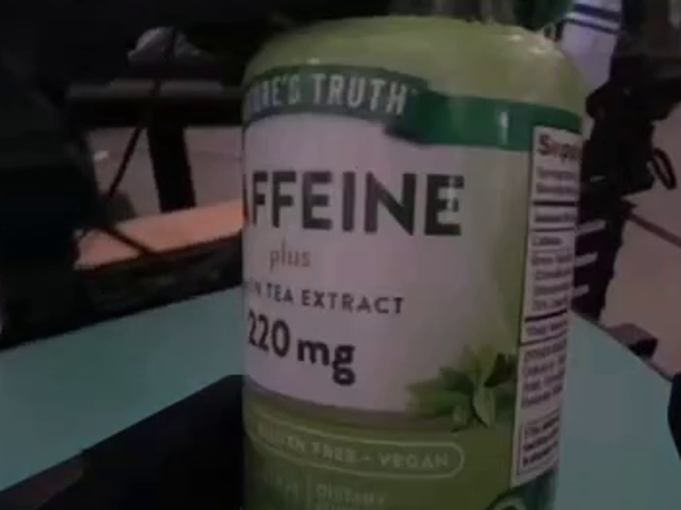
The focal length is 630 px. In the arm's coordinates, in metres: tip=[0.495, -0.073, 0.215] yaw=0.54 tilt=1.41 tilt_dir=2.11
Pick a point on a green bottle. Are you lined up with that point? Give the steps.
Green bottle: pixel (414, 103)
Spot straight below the gripper: (468, 404)
Error right in the image ≈ -0.010 m
Error up in the image ≈ -0.010 m, ignoring height (the point only appears above the landing spot because of the viewpoint)
Image right, in the arm's axes = (cos(yaw), sin(yaw)) = (cos(0.54), sin(0.54)) = (0.858, 0.514)
Image up, in the arm's axes = (-sin(yaw), cos(yaw)) = (-0.514, 0.858)
Move = error right · image right + error up · image up = -0.010 · (0.858, 0.514) + (-0.010) · (-0.514, 0.858) = (-0.003, -0.014) m
New position = tip + move = (0.495, -0.073) + (-0.003, -0.014) = (0.492, -0.087) m
Distance to move = √((-0.003)² + (-0.014)²) = 0.014 m
Lined up (within 0.02 m)? 0.014 < 0.02, so yes
